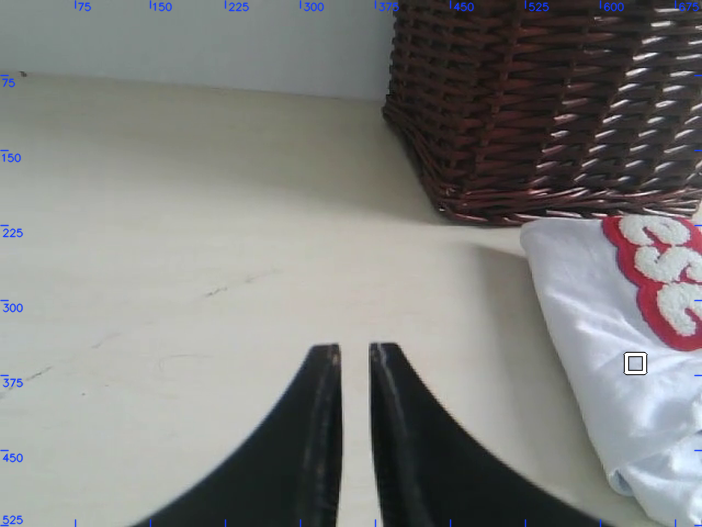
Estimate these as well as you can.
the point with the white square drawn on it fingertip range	264 mm
